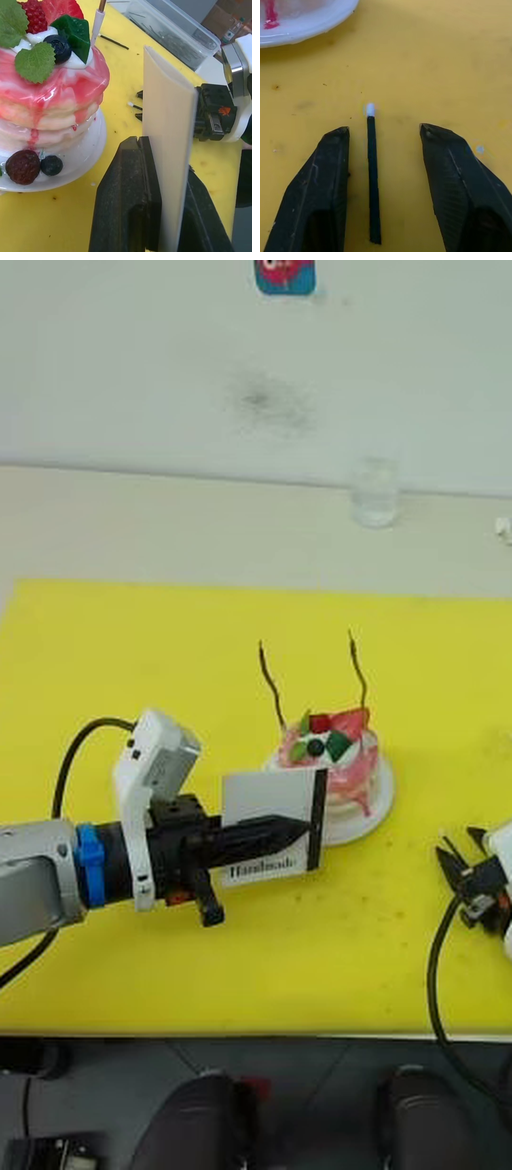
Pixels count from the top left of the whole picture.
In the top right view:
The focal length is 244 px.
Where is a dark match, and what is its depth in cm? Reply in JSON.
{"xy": [372, 176], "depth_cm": 9.3}
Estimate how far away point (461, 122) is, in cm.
11.2
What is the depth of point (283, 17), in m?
0.128
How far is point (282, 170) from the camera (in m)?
0.093
